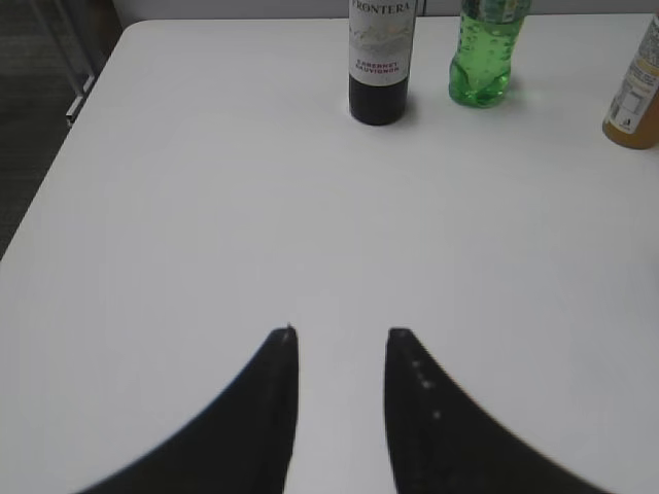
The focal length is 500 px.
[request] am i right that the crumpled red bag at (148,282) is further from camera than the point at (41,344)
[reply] no crumpled red bag in view
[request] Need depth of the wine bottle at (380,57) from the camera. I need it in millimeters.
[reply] 501 mm
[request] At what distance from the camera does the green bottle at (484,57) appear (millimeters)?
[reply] 538 mm
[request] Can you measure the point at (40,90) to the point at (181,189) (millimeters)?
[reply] 1823 mm
